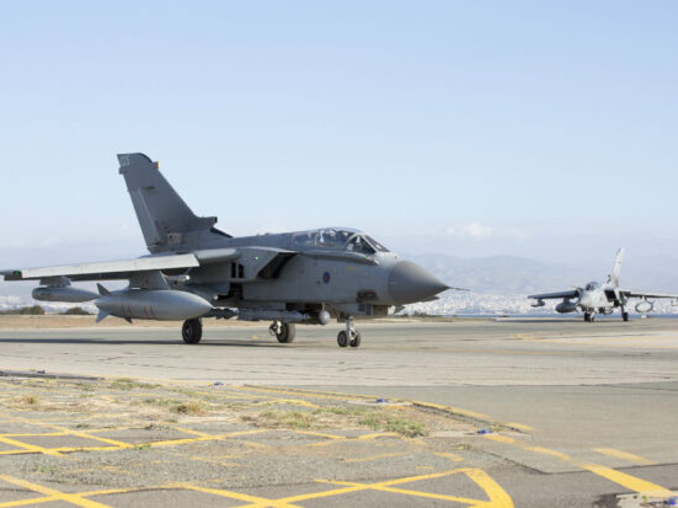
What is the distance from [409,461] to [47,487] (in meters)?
2.59

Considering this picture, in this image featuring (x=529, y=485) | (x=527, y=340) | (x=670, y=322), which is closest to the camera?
(x=529, y=485)

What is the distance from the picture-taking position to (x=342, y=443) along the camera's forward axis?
7176 millimetres

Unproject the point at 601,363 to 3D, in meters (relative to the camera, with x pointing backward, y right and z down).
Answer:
(-17.24, 5.41, 2.26)

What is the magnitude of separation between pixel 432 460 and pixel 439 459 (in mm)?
83

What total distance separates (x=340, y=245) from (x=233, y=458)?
18.2 meters

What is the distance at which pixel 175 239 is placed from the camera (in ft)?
98.2

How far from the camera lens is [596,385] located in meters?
12.5

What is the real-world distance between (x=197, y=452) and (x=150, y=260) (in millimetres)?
19149

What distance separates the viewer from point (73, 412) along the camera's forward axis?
8939 mm

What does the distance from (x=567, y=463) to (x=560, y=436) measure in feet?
4.30

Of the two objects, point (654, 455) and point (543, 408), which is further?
point (543, 408)

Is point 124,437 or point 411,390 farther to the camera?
point 411,390

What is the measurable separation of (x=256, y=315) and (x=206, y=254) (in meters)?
2.60

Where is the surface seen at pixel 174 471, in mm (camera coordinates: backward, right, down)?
(-5950, -1165, 1540)

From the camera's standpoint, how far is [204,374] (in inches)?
568

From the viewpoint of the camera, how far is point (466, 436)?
7.61 m

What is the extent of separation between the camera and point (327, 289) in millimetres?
24306

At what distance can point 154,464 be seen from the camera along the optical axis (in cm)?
620

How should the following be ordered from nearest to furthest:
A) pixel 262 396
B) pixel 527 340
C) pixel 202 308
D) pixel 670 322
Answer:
pixel 262 396
pixel 202 308
pixel 527 340
pixel 670 322

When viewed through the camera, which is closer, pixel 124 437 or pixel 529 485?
pixel 529 485

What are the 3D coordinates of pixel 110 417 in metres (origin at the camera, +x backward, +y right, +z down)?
(-8.60, -2.33, 1.67)

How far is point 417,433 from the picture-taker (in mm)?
7645
